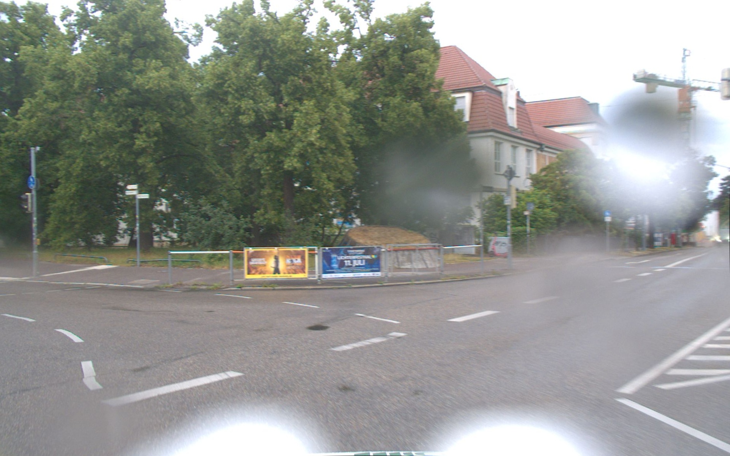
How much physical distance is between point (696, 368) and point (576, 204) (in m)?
42.9

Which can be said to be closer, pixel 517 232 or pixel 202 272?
pixel 202 272

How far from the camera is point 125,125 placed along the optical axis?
2542 cm

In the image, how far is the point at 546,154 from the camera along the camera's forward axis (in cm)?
6052

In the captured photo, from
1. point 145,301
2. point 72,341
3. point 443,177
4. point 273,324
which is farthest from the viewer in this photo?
point 443,177

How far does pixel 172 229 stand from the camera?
166 ft

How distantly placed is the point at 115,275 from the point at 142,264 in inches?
127

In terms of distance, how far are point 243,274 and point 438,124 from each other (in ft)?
54.9

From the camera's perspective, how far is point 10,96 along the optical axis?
31.8m

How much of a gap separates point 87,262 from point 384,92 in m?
15.6

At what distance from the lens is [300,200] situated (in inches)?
970

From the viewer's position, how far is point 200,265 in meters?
22.6

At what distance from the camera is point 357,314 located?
11.2 meters

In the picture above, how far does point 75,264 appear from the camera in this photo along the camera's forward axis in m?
23.9

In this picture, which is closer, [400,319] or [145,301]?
[400,319]

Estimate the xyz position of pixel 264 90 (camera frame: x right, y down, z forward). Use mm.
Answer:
(-3969, -4743, 22869)

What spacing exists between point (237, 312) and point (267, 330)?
2205 millimetres

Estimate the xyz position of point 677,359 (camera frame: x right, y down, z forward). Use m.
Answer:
(3.49, 1.47, 6.98)

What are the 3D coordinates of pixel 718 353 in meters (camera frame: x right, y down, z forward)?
(4.17, 1.47, 7.36)

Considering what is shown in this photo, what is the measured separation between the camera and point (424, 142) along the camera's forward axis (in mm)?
30976

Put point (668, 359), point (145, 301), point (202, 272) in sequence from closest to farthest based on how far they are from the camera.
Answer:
point (668, 359) → point (145, 301) → point (202, 272)

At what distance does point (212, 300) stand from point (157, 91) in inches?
600

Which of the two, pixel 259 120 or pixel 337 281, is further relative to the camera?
pixel 259 120
